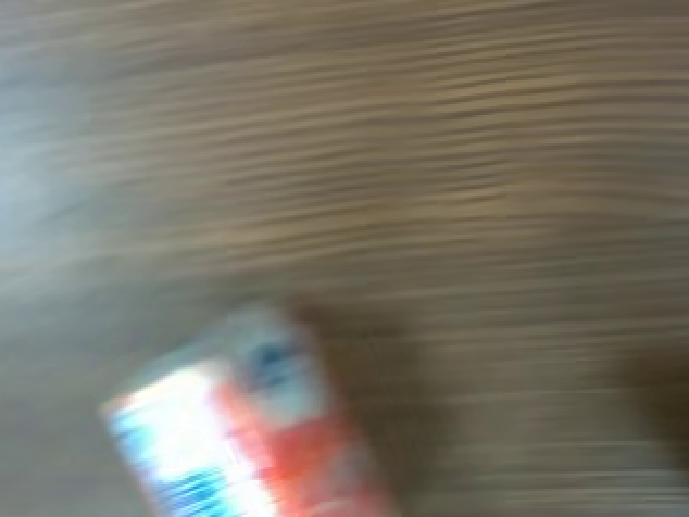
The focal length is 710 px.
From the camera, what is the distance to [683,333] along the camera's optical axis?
0.178 m

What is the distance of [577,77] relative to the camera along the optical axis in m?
0.172

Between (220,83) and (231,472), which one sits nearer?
(231,472)

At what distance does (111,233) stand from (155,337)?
3.0 cm

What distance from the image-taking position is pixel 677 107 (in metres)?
0.171

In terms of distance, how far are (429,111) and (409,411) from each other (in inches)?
3.09

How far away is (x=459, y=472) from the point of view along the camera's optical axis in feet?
0.619

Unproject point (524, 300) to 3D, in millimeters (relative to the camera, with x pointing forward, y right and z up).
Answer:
(181, 47, -11)

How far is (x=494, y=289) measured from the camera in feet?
0.595

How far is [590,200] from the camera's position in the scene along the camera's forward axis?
176 millimetres

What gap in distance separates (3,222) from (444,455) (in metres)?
0.134

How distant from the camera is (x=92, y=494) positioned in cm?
20.0

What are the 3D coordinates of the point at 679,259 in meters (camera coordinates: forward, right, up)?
(0.176, 0.084, 0.000)

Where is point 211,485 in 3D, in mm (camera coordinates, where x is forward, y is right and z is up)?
(134, -26, -44)

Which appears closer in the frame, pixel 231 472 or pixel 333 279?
pixel 231 472

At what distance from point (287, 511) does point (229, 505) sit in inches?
0.45

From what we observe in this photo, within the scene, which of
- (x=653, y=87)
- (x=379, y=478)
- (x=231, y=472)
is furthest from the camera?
(x=379, y=478)

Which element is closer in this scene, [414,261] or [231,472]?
[231,472]

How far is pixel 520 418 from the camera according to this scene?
0.607ft

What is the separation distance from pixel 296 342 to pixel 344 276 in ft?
0.071

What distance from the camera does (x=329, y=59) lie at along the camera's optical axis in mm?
178

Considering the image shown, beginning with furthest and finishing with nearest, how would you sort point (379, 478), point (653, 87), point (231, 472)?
point (379, 478), point (653, 87), point (231, 472)

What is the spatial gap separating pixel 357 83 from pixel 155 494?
0.126m
